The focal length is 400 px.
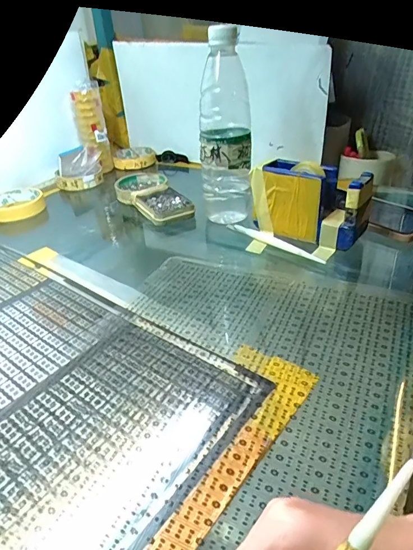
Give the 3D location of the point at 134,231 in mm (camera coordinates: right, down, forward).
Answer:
(-171, -103, 954)

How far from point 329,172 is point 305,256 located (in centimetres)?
10.3

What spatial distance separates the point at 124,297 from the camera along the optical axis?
409 mm

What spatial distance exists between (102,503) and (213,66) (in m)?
0.45

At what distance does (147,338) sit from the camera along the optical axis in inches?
13.57

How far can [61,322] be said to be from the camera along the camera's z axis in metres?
0.37

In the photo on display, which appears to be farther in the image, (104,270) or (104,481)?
(104,270)

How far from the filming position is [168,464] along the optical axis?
24.4cm

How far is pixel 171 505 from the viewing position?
0.736 feet

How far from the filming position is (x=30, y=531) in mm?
215

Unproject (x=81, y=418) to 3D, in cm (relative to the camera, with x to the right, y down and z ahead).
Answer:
(-8.6, 9.9, 27.7)

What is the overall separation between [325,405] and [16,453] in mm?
204

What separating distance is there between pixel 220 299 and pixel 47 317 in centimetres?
16.5

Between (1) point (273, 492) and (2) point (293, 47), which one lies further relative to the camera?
(2) point (293, 47)

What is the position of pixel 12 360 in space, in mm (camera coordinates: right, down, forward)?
(-160, 71, 333)

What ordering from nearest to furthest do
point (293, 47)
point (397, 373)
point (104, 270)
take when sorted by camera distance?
point (397, 373) → point (293, 47) → point (104, 270)

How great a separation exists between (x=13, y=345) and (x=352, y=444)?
0.920 ft

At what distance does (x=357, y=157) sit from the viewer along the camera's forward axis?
644 millimetres

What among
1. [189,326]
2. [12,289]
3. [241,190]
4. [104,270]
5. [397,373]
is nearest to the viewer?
[397,373]

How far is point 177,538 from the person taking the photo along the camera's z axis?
0.21 meters

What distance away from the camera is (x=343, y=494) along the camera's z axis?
0.746ft

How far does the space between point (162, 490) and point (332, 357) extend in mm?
158

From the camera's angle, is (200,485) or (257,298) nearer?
(200,485)
